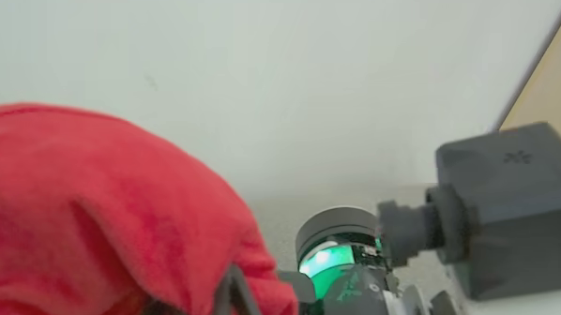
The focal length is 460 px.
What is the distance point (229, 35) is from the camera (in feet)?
2.808

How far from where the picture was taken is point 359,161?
133.2 cm

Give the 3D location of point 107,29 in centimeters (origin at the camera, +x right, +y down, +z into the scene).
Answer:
(-25.4, -19.2, 69.0)

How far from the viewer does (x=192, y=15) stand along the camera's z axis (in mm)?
789

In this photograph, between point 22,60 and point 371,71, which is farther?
point 371,71

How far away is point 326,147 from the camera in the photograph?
3.942ft

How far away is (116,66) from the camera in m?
0.722

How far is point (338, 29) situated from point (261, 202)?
400mm

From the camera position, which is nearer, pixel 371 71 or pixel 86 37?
pixel 86 37

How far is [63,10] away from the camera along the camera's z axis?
63.3cm

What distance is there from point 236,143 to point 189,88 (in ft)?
0.601

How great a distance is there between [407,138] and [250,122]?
620mm

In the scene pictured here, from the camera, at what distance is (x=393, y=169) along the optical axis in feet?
4.845

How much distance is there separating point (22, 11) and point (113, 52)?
14.5cm

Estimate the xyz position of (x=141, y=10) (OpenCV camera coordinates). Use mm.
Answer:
(-210, -223, 719)

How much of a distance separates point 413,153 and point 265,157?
0.616 metres

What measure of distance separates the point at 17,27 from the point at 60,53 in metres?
0.069

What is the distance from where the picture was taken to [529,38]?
50.47 inches

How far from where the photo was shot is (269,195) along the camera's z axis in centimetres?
113.1

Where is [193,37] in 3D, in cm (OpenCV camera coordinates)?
(-14.5, -20.0, 80.6)
